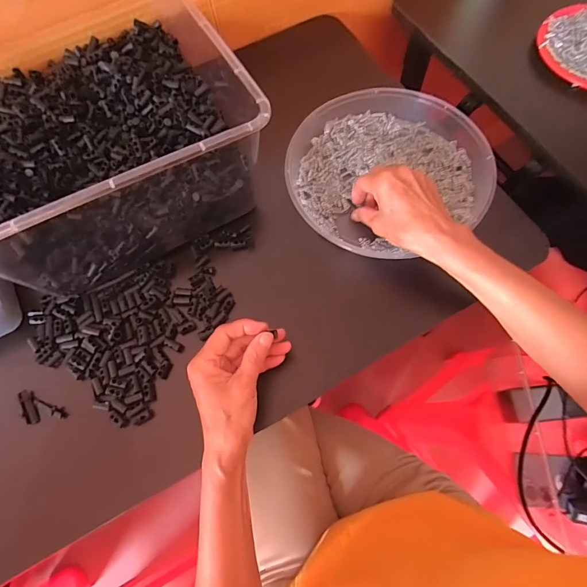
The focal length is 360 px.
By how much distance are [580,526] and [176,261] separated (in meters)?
0.67

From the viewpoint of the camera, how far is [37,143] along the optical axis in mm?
405

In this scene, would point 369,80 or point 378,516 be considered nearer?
point 378,516

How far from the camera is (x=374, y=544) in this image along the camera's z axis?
367 millimetres

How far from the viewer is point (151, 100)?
406 millimetres

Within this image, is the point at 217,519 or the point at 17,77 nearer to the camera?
the point at 217,519

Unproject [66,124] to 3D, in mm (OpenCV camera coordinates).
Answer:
(-255, -190, 408)

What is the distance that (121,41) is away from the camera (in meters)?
0.44

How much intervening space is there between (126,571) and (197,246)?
99.7 centimetres

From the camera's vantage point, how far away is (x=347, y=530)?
0.40 metres

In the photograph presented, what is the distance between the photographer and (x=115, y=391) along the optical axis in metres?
0.37

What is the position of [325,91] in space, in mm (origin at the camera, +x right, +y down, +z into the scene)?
(58, -368, 658)

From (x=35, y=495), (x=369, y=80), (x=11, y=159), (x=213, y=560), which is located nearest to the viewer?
(x=213, y=560)

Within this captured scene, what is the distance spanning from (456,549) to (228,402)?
0.23 metres

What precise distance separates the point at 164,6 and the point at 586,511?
89.6 cm

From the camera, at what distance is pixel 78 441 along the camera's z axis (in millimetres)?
366

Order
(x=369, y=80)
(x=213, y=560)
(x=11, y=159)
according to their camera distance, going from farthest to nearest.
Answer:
(x=369, y=80)
(x=11, y=159)
(x=213, y=560)

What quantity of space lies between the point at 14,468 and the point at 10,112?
0.38 meters

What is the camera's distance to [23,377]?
1.241 feet

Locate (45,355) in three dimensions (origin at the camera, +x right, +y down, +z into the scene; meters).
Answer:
(-0.263, 0.066, 0.384)

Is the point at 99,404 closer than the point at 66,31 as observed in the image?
Yes

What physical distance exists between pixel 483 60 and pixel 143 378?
684 millimetres

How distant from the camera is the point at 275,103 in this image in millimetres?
686
